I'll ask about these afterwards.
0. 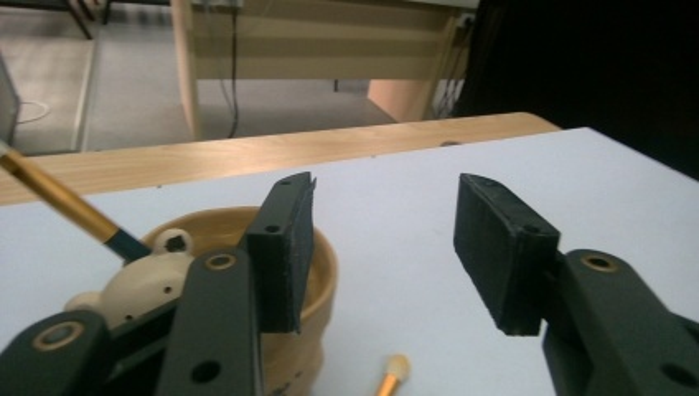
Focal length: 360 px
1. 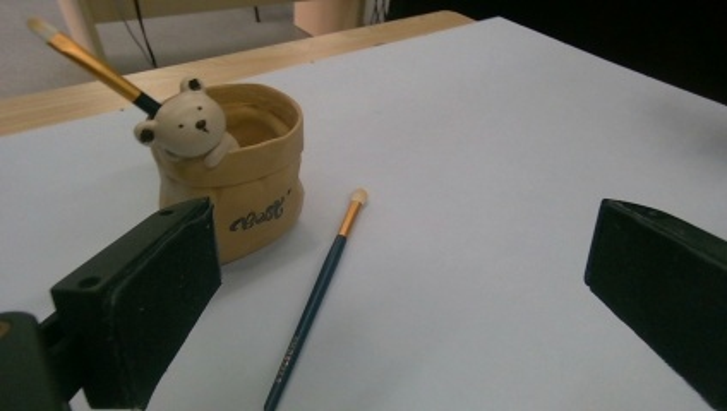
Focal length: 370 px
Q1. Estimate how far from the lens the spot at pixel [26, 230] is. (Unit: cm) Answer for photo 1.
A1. Roughly 21.9 centimeters.

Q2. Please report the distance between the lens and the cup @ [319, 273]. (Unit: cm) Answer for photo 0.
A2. I'd estimate 14.9 centimeters.

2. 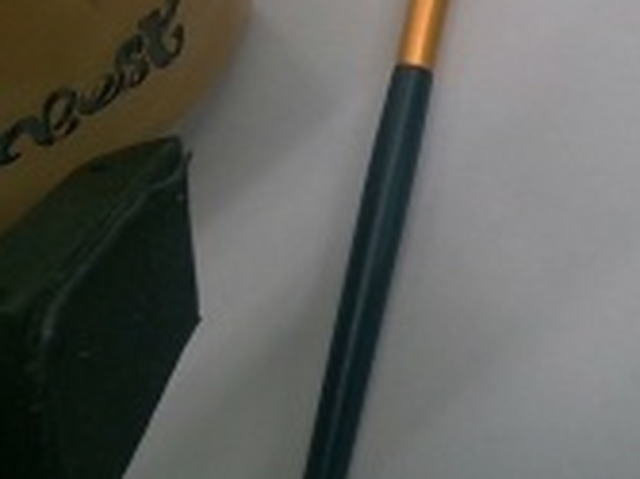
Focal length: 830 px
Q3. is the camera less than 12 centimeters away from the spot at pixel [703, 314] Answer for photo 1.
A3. Yes.

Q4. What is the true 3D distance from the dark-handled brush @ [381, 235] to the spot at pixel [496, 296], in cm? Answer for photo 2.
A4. It comes to 2.3 centimeters.

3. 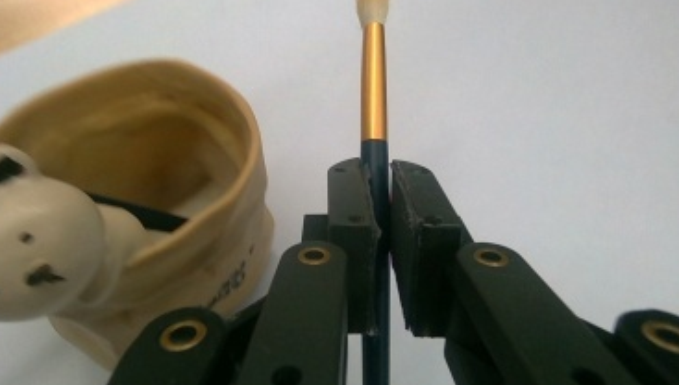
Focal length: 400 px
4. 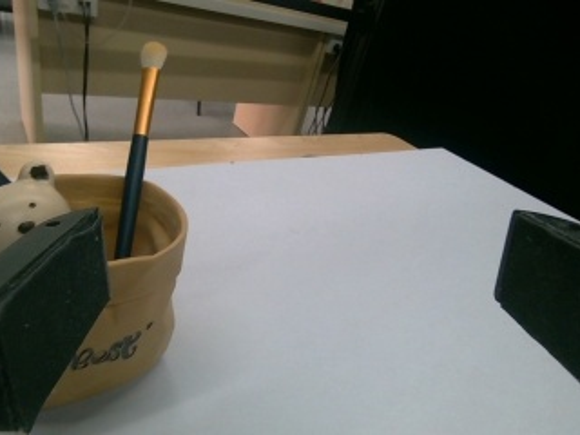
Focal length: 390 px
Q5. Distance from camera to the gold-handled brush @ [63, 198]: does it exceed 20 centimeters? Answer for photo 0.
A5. No.

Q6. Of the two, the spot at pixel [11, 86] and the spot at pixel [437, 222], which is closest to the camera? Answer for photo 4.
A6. The spot at pixel [437, 222] is nearer.

